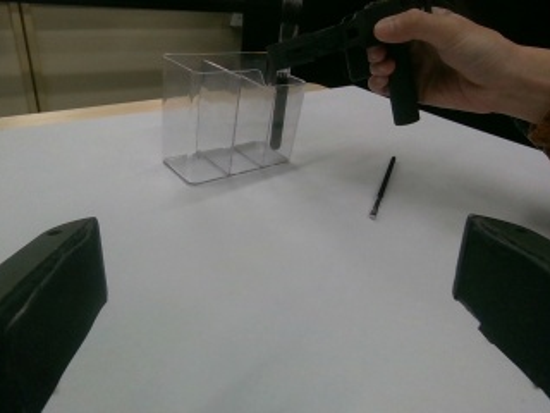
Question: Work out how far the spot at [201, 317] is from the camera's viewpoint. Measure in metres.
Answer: About 0.212 m.

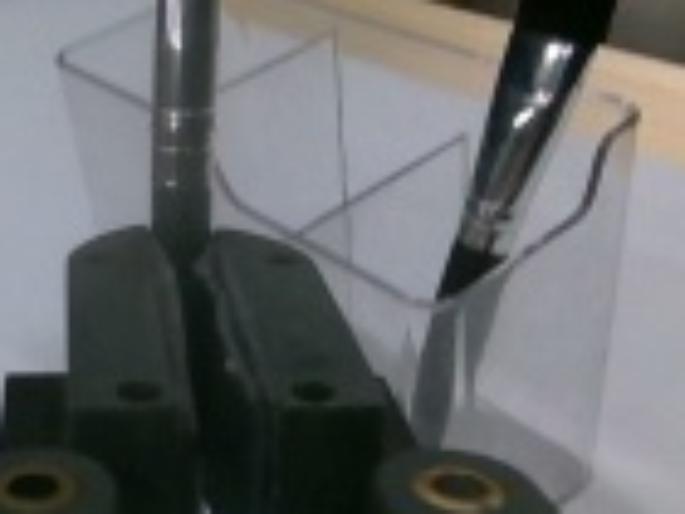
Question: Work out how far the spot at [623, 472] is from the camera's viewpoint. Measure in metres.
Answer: About 0.280 m.

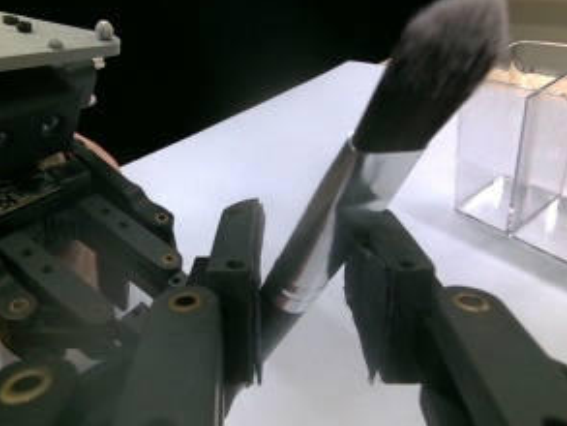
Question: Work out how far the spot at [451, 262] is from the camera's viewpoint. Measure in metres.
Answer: About 0.264 m.

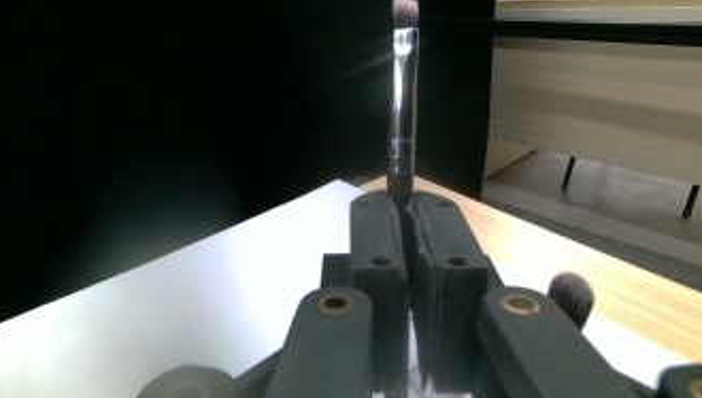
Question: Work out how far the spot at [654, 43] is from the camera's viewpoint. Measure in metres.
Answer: About 0.854 m.

